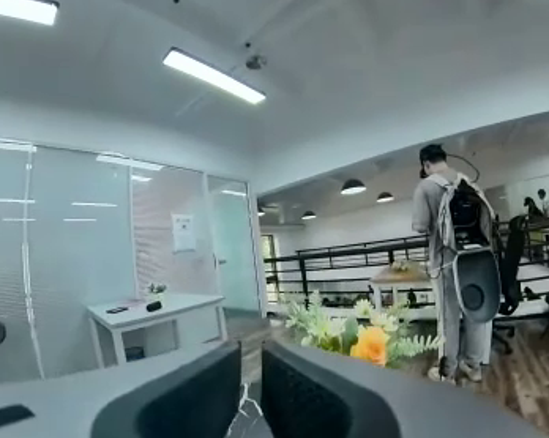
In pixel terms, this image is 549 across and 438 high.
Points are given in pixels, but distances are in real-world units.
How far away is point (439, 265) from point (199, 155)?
3.249 m

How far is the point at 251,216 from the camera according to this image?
13.443 ft

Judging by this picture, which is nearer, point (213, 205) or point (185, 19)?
point (185, 19)

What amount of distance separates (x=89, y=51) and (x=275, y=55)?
92.34 inches

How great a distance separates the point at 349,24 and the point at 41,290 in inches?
179.30

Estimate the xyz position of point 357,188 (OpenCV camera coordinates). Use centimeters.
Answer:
(170.6, -63.1, 478.9)

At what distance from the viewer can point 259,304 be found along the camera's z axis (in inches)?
154.88

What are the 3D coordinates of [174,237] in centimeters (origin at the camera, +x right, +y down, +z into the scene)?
(-128.0, 23.3, 287.2)

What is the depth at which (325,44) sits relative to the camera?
2819 mm

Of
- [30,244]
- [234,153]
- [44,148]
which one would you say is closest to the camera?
[30,244]

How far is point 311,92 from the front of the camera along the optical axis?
11.682 ft

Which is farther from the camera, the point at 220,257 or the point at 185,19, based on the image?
the point at 220,257

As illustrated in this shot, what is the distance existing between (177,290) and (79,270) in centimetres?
119.5

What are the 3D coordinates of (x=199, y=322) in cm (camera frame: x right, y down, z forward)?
(-97.2, 137.1, 288.3)

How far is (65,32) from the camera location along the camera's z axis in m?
1.558

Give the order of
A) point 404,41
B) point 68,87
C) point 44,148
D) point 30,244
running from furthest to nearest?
point 404,41, point 68,87, point 44,148, point 30,244

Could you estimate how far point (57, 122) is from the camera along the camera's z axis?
6.252ft

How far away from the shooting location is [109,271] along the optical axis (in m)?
2.163

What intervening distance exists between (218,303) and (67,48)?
3.199 m

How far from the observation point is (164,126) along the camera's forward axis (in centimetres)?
301.1

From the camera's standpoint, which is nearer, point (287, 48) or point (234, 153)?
point (287, 48)

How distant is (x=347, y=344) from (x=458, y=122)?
125.54 inches

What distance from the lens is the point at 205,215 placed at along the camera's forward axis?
3.348 m
